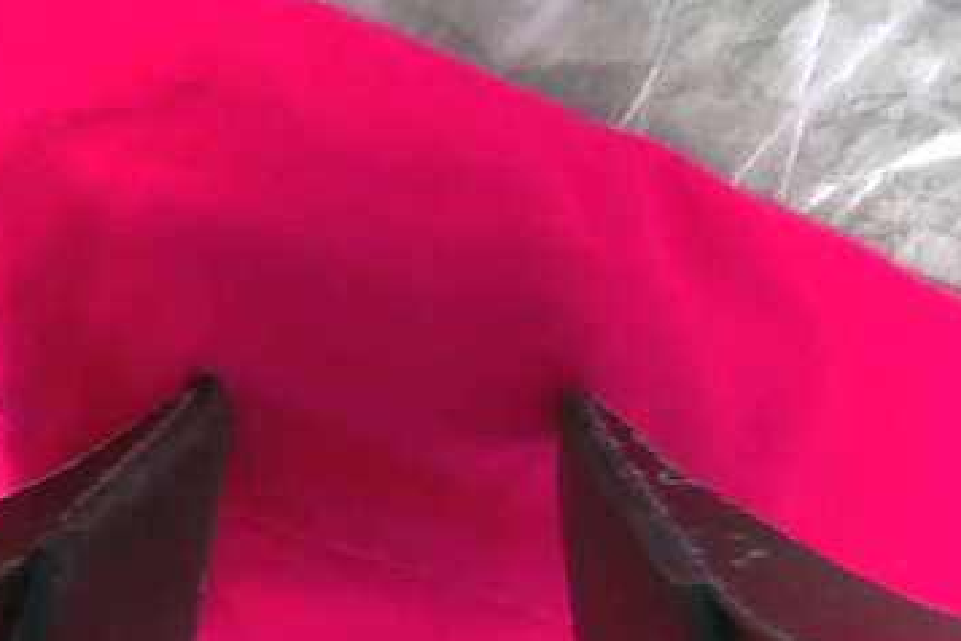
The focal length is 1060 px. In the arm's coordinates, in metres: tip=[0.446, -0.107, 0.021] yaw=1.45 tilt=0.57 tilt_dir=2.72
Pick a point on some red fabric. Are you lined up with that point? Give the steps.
Red fabric: pixel (114, 171)
Going straight down, the gripper lands at: (387, 412)
Offset right in the image ≈ -0.035 m
Offset up in the image ≈ 0.036 m
Image right, in the arm's axes = (cos(yaw), sin(yaw)) = (cos(1.45), sin(1.45)) = (0.121, 0.993)
Image up, in the arm's axes = (-sin(yaw), cos(yaw)) = (-0.993, 0.121)
Move = offset right × image right + offset up × image up = -0.035 × (0.121, 0.993) + 0.036 × (-0.993, 0.121) = (-0.040, -0.030) m
Goal = tip + move = (0.446, -0.107) + (-0.040, -0.030) = (0.406, -0.137) m
Length of the move = √((-0.040)² + (-0.030)²) = 0.050 m
Lined up (within 0.02 m)? 0.050 ≥ 0.02, so no
